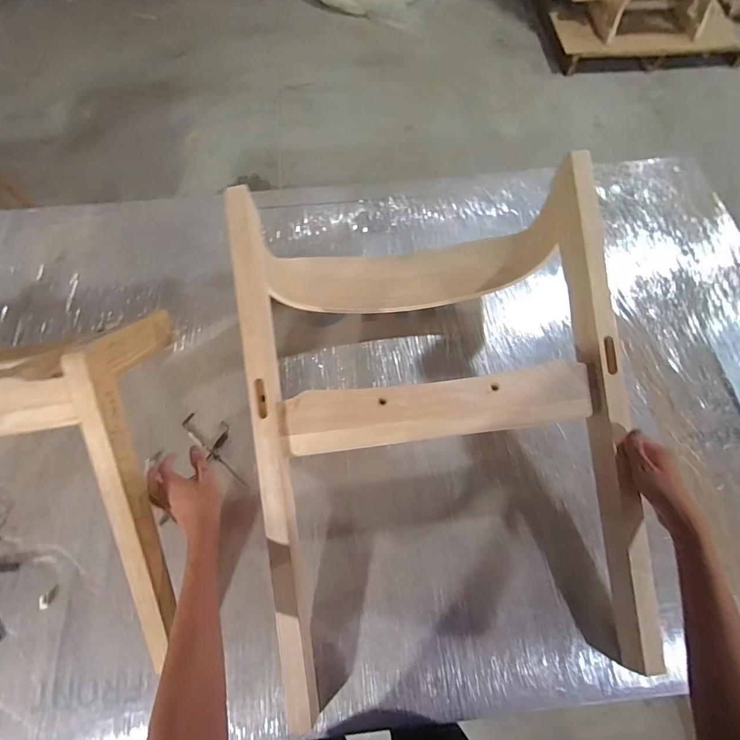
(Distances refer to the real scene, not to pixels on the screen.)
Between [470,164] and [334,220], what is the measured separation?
1259 millimetres

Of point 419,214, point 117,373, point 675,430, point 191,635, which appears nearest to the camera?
point 191,635

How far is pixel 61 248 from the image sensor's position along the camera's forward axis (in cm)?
86.2

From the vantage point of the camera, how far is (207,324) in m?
0.794

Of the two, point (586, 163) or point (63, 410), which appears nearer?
point (63, 410)

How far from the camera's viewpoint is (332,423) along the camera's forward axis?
1.771ft

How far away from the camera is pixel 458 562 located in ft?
2.045

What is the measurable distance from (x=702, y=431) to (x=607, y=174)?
627 mm

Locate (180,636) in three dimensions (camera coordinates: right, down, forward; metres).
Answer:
(-0.204, 0.287, 0.426)

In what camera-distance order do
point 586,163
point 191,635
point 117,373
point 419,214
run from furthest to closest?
point 419,214
point 586,163
point 117,373
point 191,635

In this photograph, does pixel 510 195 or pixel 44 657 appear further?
pixel 510 195

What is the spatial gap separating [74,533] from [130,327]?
1.210 ft

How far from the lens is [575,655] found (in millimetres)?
577

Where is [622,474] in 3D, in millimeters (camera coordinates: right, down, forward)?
(345, 142, 539)

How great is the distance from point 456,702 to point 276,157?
2.345 m

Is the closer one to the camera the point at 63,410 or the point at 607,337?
the point at 63,410

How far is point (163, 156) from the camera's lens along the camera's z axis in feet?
6.860

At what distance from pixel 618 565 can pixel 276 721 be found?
0.529m

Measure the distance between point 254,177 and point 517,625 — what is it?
219.8cm

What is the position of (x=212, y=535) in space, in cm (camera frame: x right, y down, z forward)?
(-20.7, 21.7, 52.0)

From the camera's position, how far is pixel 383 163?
2063mm

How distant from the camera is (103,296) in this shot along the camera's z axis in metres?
0.828

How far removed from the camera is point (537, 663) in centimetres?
57.5
